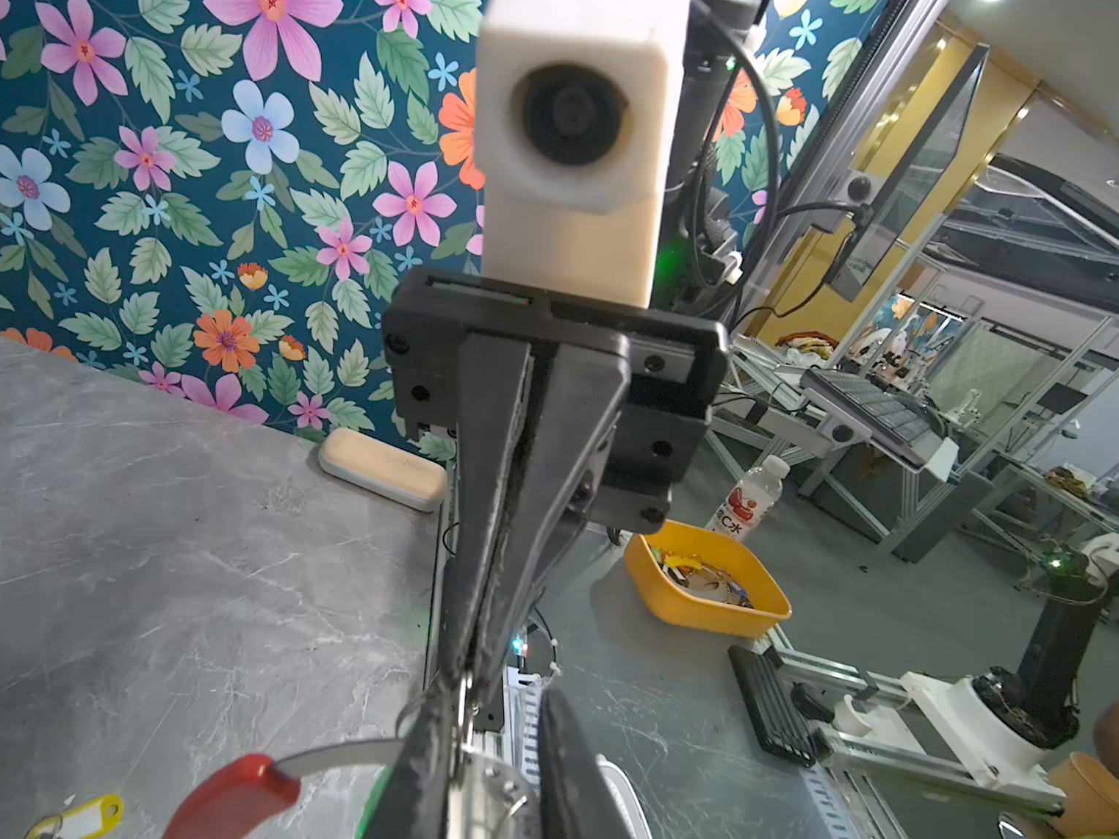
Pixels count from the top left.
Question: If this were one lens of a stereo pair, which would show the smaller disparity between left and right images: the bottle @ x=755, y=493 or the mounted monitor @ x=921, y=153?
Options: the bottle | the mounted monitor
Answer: the bottle

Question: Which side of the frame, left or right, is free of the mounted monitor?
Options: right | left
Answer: left

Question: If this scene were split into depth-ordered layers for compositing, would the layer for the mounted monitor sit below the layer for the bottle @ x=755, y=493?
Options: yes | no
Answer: no

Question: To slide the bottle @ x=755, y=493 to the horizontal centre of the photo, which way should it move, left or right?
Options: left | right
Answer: left

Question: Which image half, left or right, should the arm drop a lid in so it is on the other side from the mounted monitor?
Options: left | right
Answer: left

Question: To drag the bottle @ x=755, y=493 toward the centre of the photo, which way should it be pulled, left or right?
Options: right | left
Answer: left

